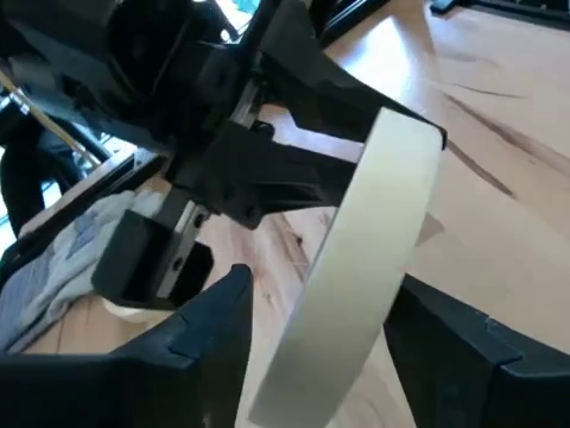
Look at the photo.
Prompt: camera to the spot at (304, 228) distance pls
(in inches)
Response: I'd say 13.3 in.

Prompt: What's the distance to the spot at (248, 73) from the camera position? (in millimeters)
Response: 165 mm from the camera.

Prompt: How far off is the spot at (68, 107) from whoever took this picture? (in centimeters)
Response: Roughly 17.4 cm from the viewpoint.

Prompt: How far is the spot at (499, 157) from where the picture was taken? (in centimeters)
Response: It's 28.4 cm away.

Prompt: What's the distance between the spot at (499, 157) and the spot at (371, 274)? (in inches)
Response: Estimated: 9.5 in.

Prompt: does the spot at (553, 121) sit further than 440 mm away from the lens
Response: No.

